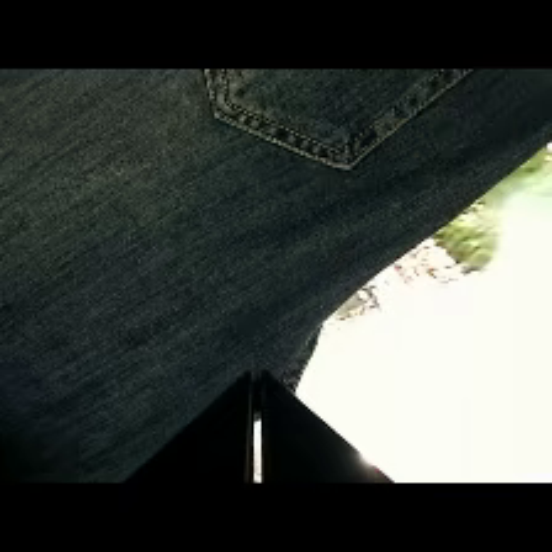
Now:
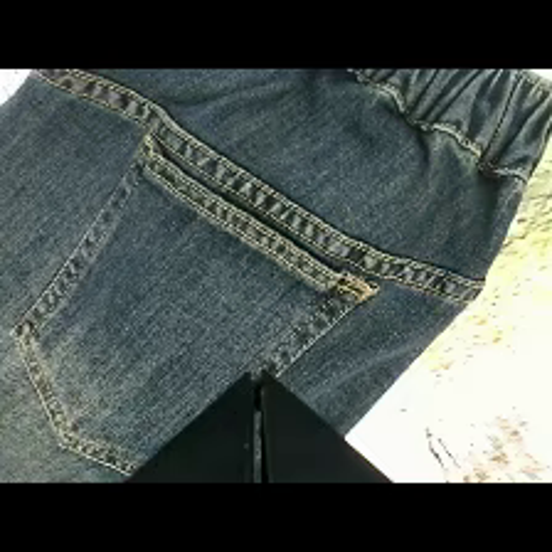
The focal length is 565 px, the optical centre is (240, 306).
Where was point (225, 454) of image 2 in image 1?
on the gripper
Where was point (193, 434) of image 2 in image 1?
on the gripper
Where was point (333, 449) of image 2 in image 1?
on the gripper
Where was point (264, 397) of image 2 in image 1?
on the gripper
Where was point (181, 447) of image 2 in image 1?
on the gripper
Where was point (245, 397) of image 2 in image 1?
on the gripper
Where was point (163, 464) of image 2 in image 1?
on the gripper
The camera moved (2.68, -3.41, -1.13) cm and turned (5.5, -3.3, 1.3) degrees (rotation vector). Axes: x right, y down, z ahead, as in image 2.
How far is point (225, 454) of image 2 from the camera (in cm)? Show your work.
Same point in image 1: it moves with the camera, so can't triangulate
Depth by eye ≈ 13.1 cm
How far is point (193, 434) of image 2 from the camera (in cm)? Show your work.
Same point in image 1: it moves with the camera, so can't triangulate
Depth by eye ≈ 14.2 cm
